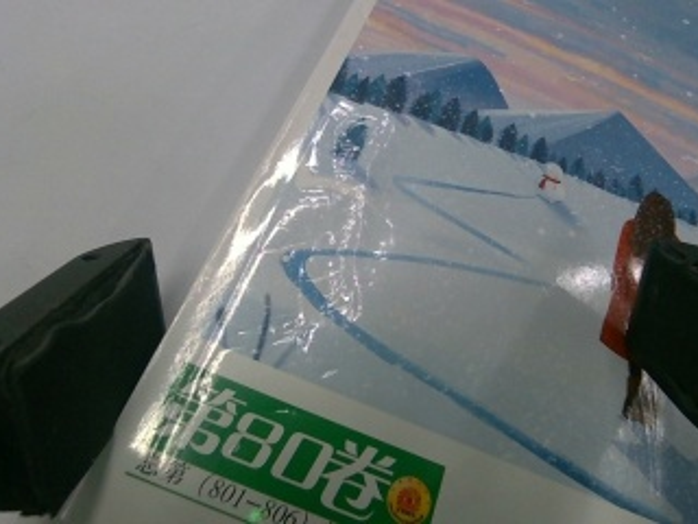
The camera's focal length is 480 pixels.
### Tell me which of the point at (668,420) and the point at (323,86) is more distant from the lens.
The point at (323,86).

### Give the depth of the point at (563,448) relative to the camera.
3.3 inches.

### Can you measure the point at (668,420) to the point at (70,79)?
5.9 inches.

### For this image, determine the depth of the point at (313,230).
3.7 inches.

### how far between the point at (221,295) and the point at (313,230)
0.9 inches.

### I need to know if the point at (70,79) is closer than 3 inches to the camera. Yes or no?
No.

### Estimate depth: the point at (509,66).
4.7 inches.

### Find the distance between the point at (323,86) and the point at (509,66).
1.9 inches.

